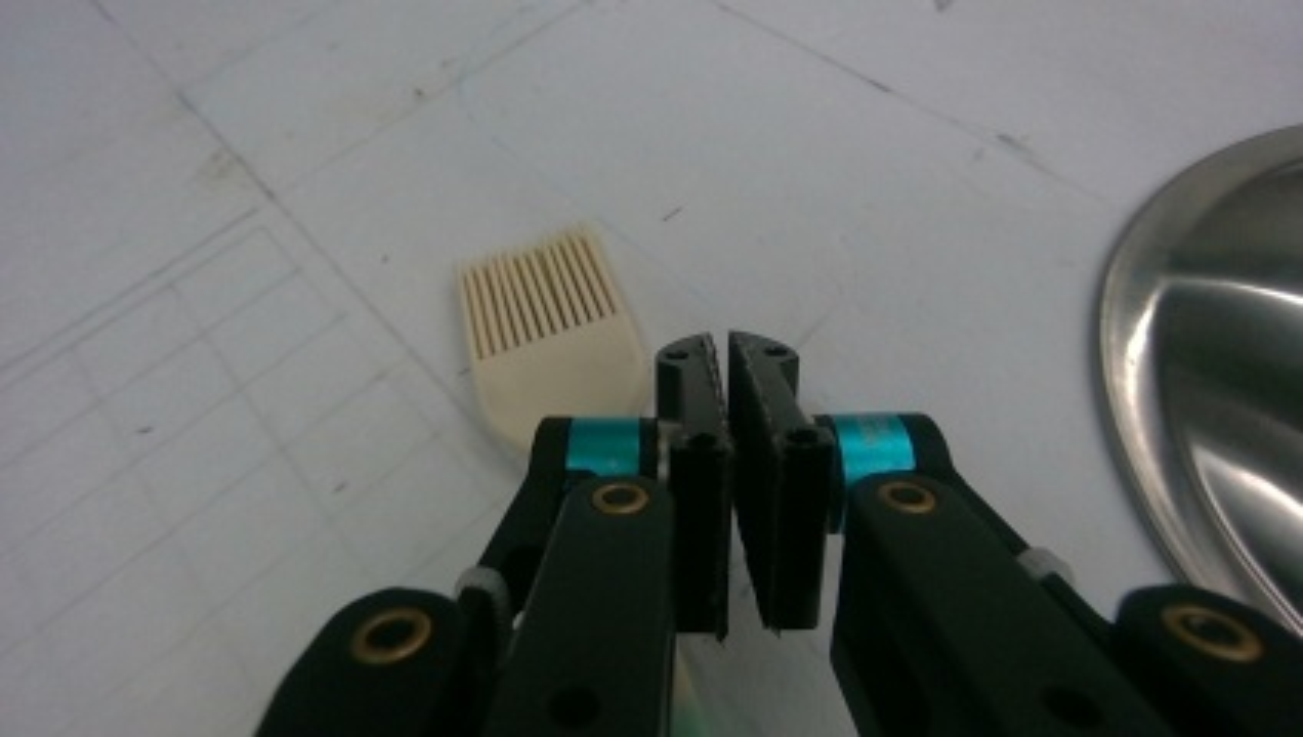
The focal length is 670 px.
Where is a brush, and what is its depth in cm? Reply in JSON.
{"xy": [548, 314], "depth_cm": 13.6}
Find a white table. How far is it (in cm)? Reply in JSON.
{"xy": [308, 170], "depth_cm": 16.8}
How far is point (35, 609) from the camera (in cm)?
11.7
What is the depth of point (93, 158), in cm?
18.0
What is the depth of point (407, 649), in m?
0.053
